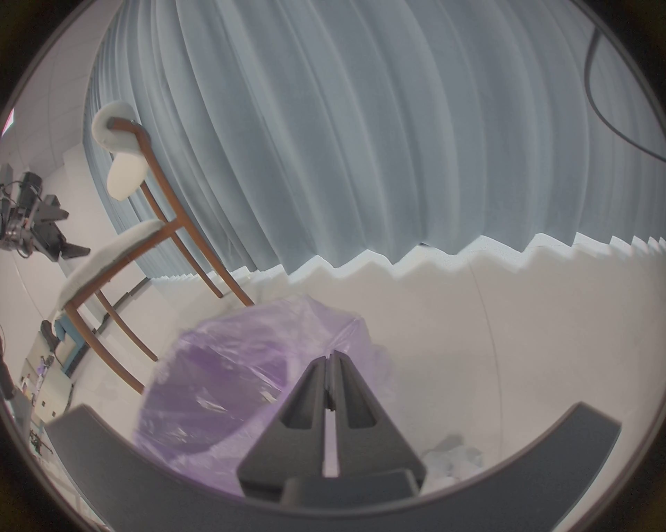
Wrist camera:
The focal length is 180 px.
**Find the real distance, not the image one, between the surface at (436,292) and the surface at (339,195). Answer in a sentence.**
The distance of the surface at (436,292) from the surface at (339,195) is about 369 mm.

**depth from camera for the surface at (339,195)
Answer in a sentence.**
Along the camera's viewing axis, the surface at (339,195) is 489 mm out.

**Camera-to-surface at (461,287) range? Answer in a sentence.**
From the viewpoint of this photo, the surface at (461,287) is 398 mm away.

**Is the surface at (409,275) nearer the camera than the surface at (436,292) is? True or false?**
False.

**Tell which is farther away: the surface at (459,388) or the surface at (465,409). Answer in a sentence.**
Between the surface at (459,388) and the surface at (465,409), the object deeper in the scene is the surface at (459,388).

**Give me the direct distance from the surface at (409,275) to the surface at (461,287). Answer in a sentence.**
The surface at (409,275) and the surface at (461,287) are 143 mm apart.

